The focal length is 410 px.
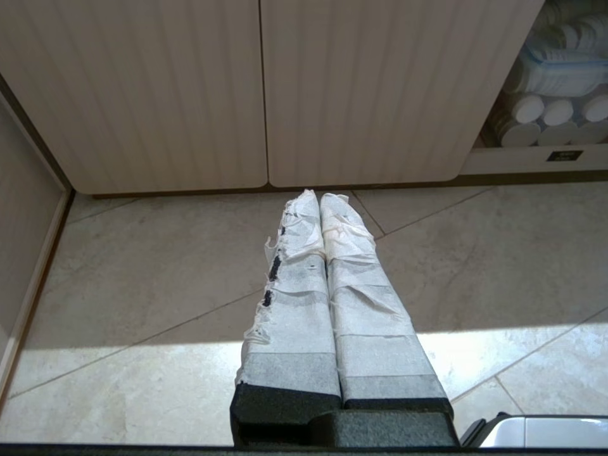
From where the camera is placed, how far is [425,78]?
703 mm

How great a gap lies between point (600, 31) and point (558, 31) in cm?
9.0

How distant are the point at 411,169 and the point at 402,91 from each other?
20.9 cm

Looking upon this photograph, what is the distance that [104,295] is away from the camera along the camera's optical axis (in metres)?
0.787

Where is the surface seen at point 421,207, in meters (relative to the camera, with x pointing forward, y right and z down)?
(0.948, 0.265, -0.046)

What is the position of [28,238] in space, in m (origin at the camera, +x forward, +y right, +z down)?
(0.769, -0.533, 0.020)

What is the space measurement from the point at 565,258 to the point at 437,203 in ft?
0.917

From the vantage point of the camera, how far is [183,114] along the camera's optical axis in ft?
2.365

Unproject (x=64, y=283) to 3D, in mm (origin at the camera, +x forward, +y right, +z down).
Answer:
(801, -482, 111)

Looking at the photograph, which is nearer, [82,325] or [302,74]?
[302,74]

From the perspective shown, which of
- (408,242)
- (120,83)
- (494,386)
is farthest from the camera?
(408,242)

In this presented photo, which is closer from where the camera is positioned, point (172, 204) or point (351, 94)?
point (351, 94)

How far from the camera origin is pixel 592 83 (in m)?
0.805

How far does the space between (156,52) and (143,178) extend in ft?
0.991

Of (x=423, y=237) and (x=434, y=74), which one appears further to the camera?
(x=423, y=237)

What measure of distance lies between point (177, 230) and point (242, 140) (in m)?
0.256

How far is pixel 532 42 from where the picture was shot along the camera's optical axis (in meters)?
0.840

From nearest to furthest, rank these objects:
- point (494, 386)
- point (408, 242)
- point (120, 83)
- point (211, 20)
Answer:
point (211, 20), point (120, 83), point (494, 386), point (408, 242)

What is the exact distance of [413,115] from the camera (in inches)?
30.14

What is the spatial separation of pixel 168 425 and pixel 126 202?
50.1cm

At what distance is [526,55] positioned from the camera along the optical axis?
2.604ft

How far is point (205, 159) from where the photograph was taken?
816mm

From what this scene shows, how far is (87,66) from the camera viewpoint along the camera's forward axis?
63.2 cm
